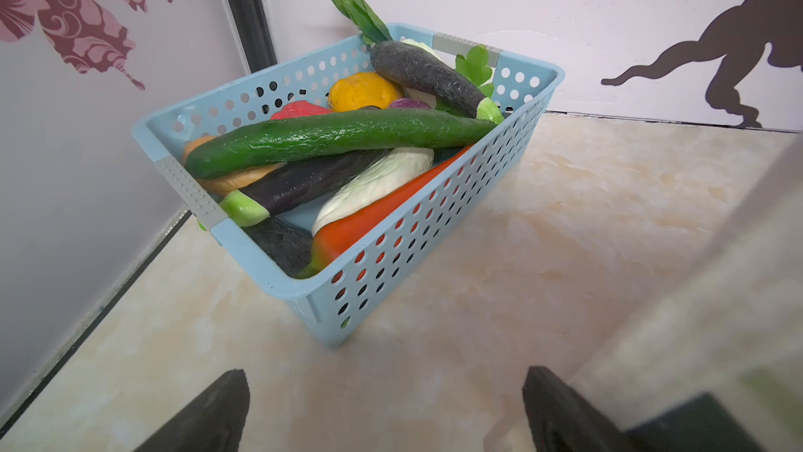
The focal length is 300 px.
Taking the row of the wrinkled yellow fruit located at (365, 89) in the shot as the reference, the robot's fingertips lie below it.
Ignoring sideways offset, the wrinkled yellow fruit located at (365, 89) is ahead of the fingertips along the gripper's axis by 26.7 centimeters.
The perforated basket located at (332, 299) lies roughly 6.1 centimeters from the fingertips.
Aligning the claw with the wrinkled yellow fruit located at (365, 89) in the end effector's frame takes 1.4 centimeters to the left and 6.1 centimeters up.
